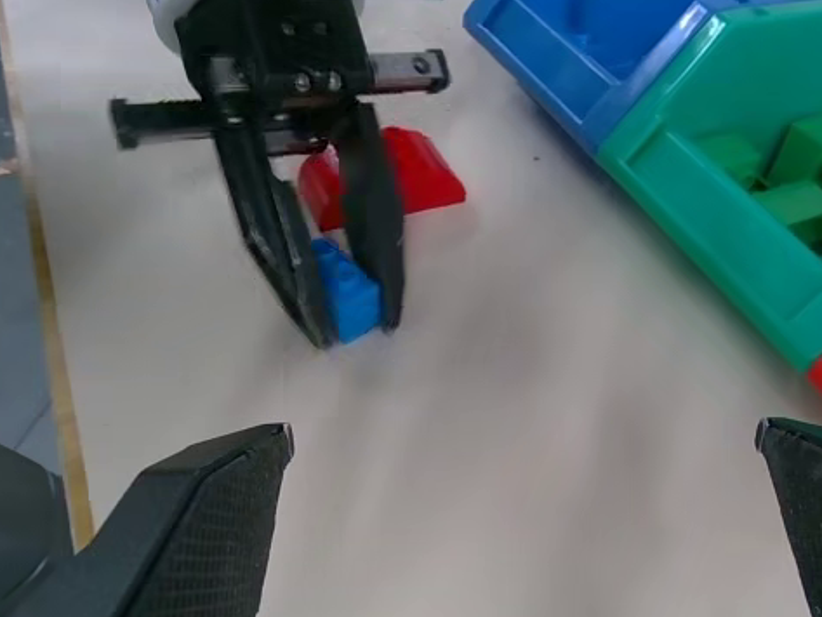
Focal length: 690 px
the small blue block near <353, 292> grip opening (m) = 0.015
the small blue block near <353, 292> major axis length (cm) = 2.8
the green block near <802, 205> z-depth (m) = 0.249
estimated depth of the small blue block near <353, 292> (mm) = 218
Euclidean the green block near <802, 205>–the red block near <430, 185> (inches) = 5.5
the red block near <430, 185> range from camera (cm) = 27.0
